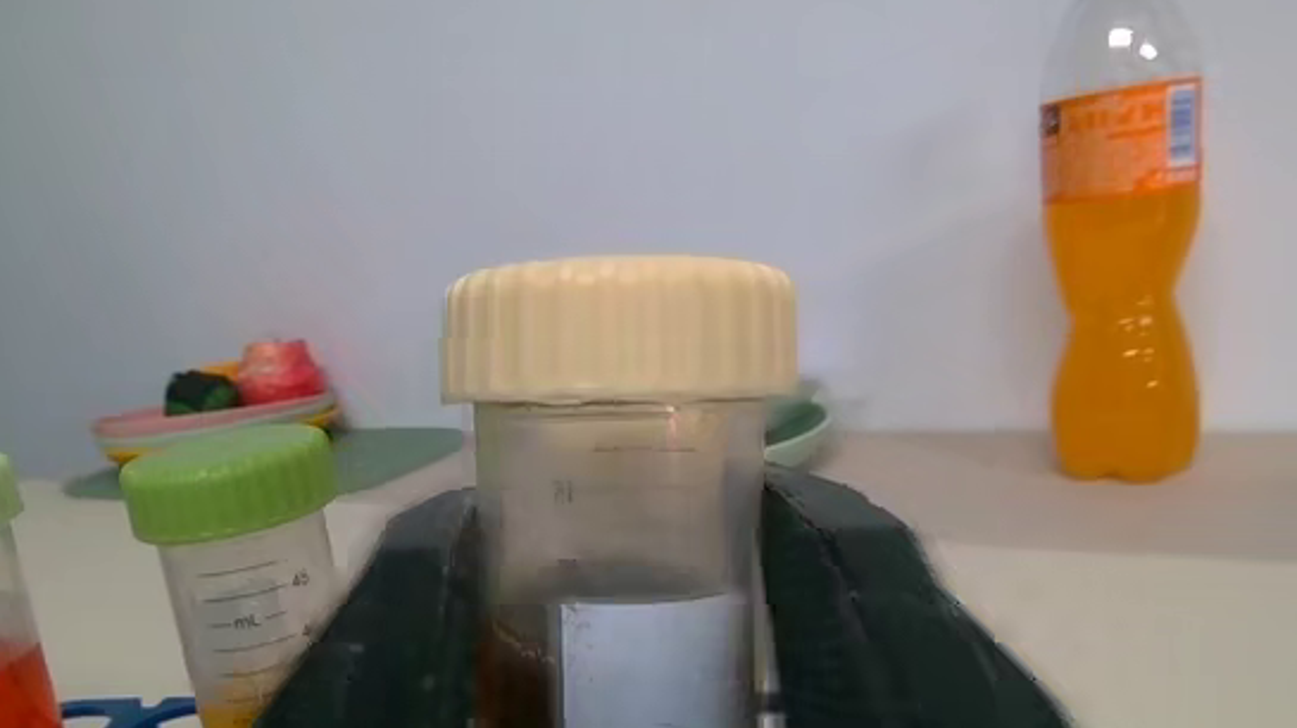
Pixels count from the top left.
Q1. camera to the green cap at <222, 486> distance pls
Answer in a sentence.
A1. The camera's distance to the green cap at <222, 486> comes out to 142 mm.

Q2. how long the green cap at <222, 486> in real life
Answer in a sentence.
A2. In real life, the green cap at <222, 486> is about 32 mm long.

